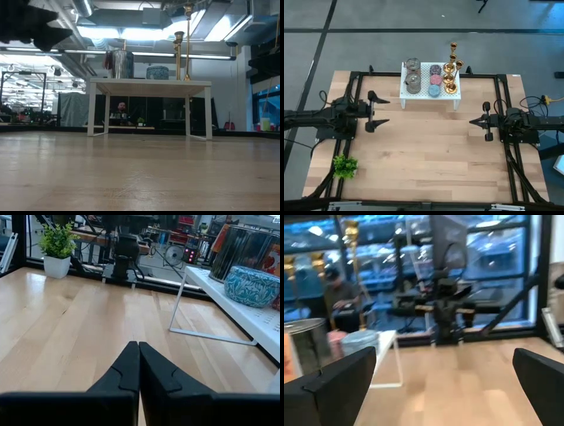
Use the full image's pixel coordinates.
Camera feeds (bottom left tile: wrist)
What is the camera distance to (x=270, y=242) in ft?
1.056

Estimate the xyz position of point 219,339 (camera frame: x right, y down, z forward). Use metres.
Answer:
(0.193, 0.046, 0.514)

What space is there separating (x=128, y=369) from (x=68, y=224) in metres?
0.654

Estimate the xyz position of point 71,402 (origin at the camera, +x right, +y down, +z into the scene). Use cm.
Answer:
(-1.1, 1.3, 3.3)

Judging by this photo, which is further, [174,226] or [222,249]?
[174,226]

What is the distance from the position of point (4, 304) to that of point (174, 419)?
1.590ft

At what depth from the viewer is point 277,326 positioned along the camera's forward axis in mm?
219

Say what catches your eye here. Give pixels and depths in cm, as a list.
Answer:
- wide black crossbar (46,408): 3.2 cm

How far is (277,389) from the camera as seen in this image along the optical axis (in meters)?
0.178

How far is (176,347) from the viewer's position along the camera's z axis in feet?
1.421

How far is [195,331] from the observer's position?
0.529m

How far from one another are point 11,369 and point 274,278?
1.200 ft

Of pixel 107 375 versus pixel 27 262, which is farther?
pixel 27 262

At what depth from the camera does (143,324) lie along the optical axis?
490 millimetres

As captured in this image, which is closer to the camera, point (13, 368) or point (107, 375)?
point (107, 375)

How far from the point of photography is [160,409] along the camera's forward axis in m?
0.069

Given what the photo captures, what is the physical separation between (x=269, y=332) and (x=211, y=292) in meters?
0.123

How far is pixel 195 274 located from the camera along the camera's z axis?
0.381 m
